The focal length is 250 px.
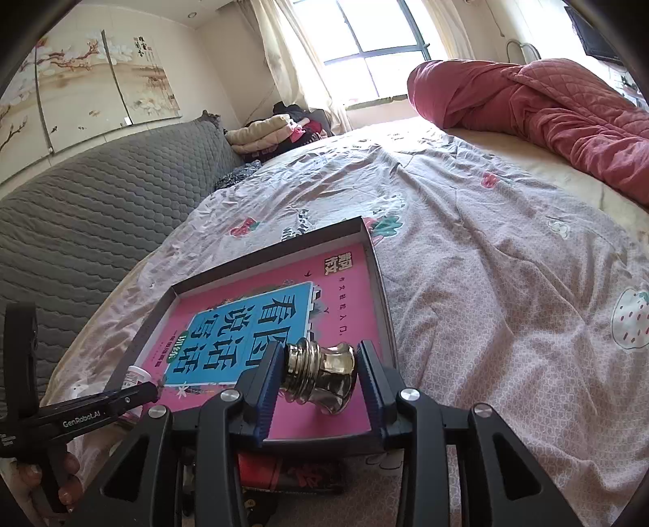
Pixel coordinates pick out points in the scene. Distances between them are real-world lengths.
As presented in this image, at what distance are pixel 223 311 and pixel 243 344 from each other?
7.5cm

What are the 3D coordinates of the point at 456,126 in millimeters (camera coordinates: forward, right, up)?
(714, 520, 608)

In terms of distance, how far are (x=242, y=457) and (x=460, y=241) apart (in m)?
0.264

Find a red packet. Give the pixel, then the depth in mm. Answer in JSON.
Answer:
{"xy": [284, 474], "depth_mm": 99}

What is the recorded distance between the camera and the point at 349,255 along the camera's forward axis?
0.871 ft

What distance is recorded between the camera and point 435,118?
0.719 metres

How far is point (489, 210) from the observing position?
252mm

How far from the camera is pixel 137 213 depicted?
0.763m

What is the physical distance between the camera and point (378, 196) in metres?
0.398

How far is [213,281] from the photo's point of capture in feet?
1.072

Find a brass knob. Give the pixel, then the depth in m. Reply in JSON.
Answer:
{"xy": [321, 377], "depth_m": 0.105}

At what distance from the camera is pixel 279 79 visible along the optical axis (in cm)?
191.5

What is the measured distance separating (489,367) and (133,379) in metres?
0.306

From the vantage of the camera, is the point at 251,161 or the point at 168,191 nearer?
the point at 168,191

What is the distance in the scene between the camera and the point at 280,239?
39.8cm

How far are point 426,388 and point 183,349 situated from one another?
0.248m

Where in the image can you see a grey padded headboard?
(81, 223)

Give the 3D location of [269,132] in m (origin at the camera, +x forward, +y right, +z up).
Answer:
(1.577, -0.394, 1.126)

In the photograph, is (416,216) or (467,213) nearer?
(467,213)

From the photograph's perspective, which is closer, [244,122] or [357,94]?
[244,122]

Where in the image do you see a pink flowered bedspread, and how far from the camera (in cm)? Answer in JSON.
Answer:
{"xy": [487, 284], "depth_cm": 16.3}
